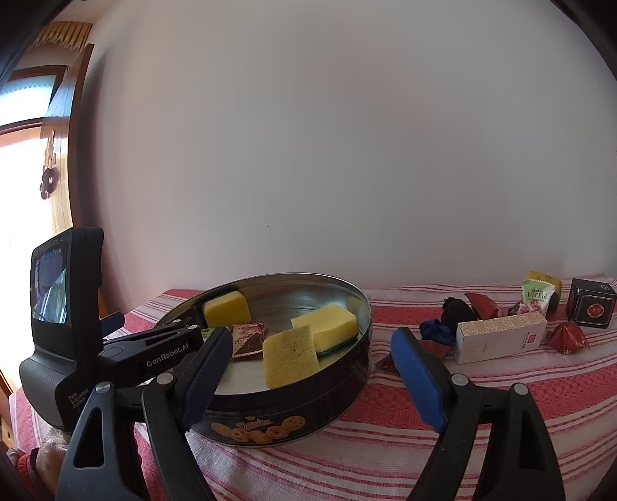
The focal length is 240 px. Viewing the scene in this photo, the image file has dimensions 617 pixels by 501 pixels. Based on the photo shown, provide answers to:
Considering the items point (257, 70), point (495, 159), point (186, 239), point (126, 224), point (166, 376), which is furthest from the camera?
point (126, 224)

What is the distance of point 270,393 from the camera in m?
0.137

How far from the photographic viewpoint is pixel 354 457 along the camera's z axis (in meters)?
0.128

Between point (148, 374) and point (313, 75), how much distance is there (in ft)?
1.564

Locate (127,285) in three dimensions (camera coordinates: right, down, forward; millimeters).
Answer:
(-681, 120, 703)

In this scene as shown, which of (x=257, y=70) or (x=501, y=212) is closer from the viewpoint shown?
(x=501, y=212)

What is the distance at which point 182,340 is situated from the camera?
138mm

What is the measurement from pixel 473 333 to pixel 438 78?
0.402m

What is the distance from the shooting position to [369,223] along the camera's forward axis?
1.313 feet

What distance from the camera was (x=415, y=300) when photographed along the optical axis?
35.8 cm

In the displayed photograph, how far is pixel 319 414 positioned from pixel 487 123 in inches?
18.99

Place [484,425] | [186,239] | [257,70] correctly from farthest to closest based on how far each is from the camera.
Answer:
[186,239] → [257,70] → [484,425]

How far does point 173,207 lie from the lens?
527 mm

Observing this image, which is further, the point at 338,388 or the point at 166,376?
the point at 338,388

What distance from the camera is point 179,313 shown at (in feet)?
0.987

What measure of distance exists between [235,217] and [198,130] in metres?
0.229

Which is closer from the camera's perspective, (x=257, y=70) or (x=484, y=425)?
(x=484, y=425)

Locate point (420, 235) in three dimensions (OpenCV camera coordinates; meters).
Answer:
(0.191, -0.027, 0.377)

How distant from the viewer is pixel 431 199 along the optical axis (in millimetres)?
356

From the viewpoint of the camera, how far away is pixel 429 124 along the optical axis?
1.055 feet

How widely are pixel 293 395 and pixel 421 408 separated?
100 millimetres

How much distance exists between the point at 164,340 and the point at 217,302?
0.203 m

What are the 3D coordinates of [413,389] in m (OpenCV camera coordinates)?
(0.043, 0.056, 0.078)
